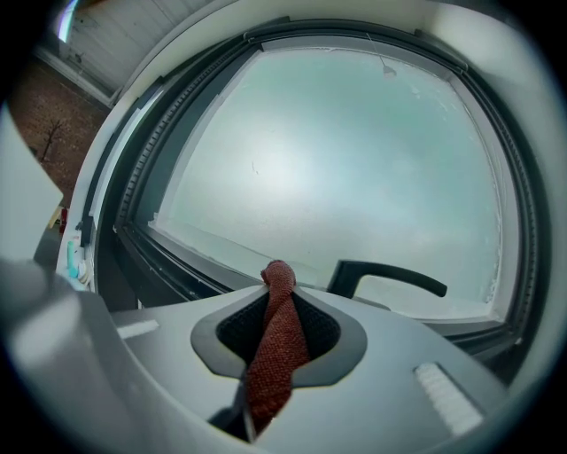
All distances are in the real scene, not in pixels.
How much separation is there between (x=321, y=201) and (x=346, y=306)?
4.99 inches

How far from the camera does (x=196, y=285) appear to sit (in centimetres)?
11.8

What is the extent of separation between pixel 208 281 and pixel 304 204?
146mm

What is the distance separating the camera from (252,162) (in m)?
0.206

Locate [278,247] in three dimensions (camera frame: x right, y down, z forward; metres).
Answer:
(-0.006, 0.033, 0.171)

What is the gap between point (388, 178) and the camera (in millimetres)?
153

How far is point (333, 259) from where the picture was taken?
0.153 metres

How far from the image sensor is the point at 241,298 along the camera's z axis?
0.262ft

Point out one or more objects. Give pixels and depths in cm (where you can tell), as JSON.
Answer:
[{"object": "window handle", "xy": [389, 276]}, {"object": "frosted pane", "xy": [337, 159], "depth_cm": 17.4}, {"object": "cloth", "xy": [274, 354]}]

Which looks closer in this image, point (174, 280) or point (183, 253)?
point (174, 280)

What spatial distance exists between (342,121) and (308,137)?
0.069 meters

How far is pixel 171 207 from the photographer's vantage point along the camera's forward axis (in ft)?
0.779

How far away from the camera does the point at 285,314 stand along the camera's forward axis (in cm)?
8.4

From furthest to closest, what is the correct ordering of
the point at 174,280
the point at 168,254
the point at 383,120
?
the point at 383,120
the point at 168,254
the point at 174,280

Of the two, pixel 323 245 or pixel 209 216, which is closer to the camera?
pixel 323 245

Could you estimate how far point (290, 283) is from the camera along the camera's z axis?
0.097 meters

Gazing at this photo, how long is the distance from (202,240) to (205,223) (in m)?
0.030

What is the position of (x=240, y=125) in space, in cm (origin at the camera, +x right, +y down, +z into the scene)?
(-8.8, -19.9, 23.3)
